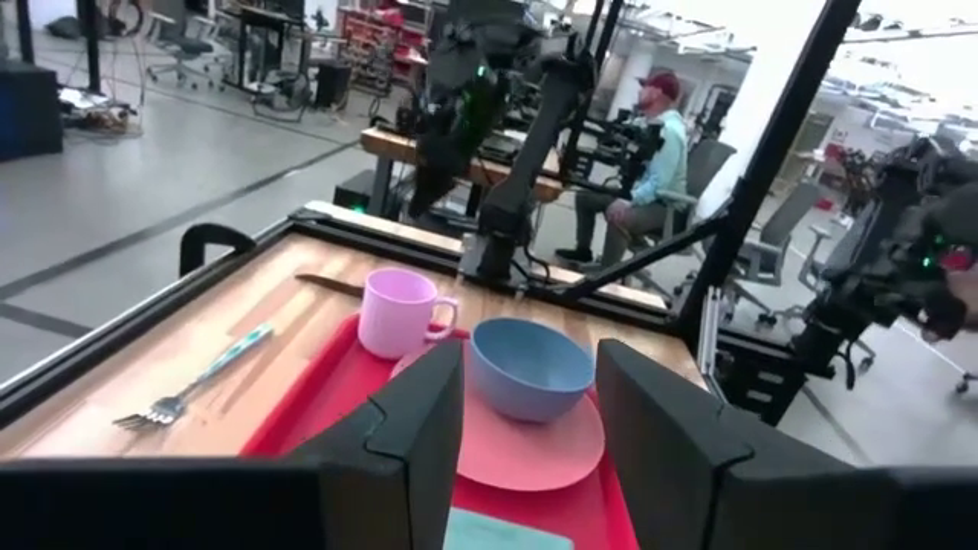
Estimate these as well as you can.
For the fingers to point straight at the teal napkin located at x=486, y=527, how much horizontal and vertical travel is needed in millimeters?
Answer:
The sideways and vertical offset from the gripper's axis to the teal napkin is 16 millimeters left and 298 millimeters down.
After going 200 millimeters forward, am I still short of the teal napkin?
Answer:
yes
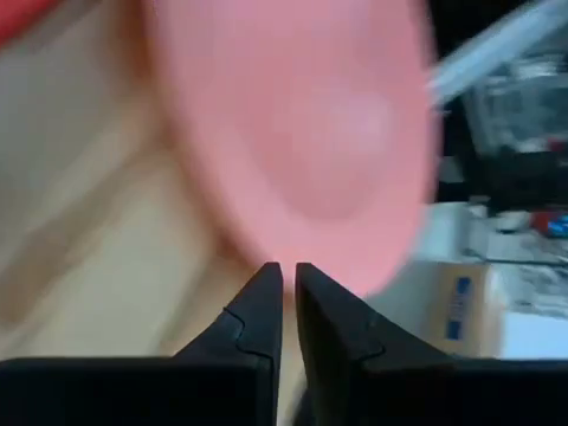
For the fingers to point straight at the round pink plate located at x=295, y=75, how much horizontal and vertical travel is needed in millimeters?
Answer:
The sideways and vertical offset from the gripper's axis to the round pink plate is 9 millimeters right and 56 millimeters up.
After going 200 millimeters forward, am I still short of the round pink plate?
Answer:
no
